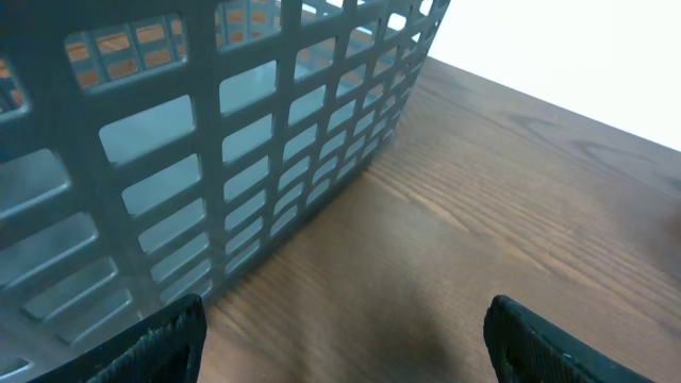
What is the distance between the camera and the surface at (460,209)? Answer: 33.2cm.
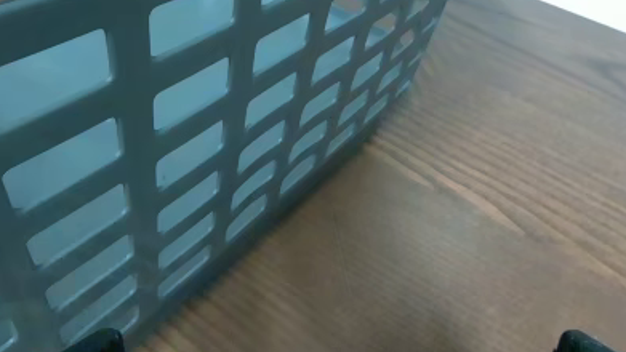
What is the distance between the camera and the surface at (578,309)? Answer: 27.4cm.
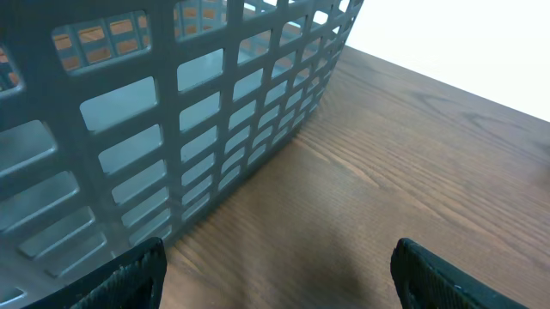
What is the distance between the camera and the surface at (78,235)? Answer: 11.7cm.
